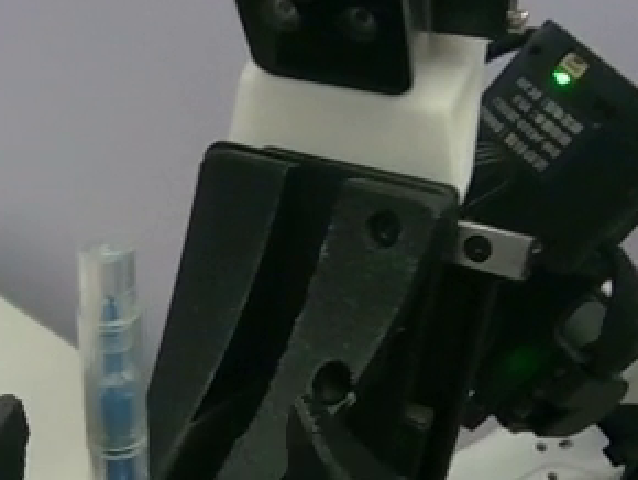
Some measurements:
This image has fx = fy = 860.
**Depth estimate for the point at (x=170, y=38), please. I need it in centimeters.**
It's about 68.2 centimeters away.

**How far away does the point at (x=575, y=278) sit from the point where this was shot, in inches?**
About 11.6 inches from the camera.

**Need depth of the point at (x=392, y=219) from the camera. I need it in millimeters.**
Estimated at 181 millimeters.

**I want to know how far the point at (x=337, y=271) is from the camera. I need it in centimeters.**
Roughly 17.7 centimeters.

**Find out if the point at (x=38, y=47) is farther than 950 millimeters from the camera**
no

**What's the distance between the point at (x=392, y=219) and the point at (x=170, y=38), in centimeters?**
Looks like 54.1 centimeters.

